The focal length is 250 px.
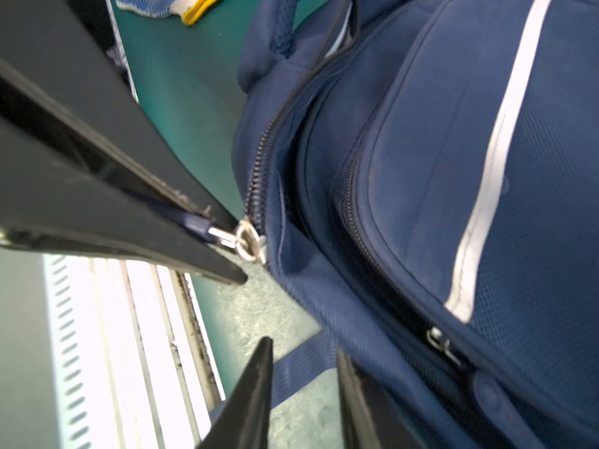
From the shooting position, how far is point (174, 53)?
33.0cm

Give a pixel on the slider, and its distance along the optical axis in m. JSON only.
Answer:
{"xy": [249, 241], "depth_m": 0.077}

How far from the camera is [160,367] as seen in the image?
22.0 centimetres

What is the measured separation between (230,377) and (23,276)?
26.0cm

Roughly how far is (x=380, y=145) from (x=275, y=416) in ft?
0.649

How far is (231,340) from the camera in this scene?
0.216 m

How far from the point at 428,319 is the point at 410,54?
121 mm

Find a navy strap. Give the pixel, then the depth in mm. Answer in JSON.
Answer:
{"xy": [300, 367], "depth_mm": 200}

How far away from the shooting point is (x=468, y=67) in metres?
0.128

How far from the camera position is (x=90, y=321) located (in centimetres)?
24.4

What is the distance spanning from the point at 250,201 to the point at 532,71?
0.539 feet

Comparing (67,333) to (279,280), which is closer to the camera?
(279,280)

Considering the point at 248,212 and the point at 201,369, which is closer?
the point at 248,212

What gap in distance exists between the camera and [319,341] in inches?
7.94

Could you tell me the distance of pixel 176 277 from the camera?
0.240 meters

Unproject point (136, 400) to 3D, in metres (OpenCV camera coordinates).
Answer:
(-0.138, 0.139, 0.216)

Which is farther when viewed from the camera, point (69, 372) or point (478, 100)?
point (69, 372)

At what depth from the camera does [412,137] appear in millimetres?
110

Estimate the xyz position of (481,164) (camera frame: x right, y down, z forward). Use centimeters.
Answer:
(7.9, -2.5, 10.9)
